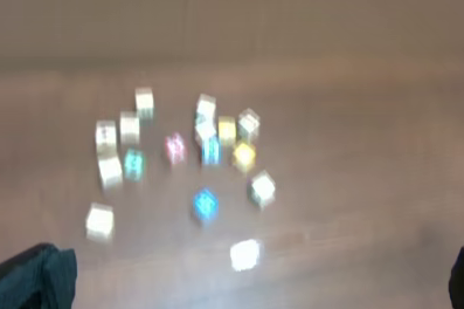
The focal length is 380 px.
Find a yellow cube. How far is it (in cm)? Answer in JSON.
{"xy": [244, 153], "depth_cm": 64.2}
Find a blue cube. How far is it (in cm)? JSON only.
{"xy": [206, 201], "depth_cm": 58.1}
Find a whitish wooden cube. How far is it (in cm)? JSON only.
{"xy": [248, 118], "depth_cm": 68.7}
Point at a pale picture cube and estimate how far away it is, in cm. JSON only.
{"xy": [263, 184], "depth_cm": 61.9}
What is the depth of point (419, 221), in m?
0.673
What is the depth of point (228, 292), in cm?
54.0
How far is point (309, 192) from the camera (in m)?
0.662
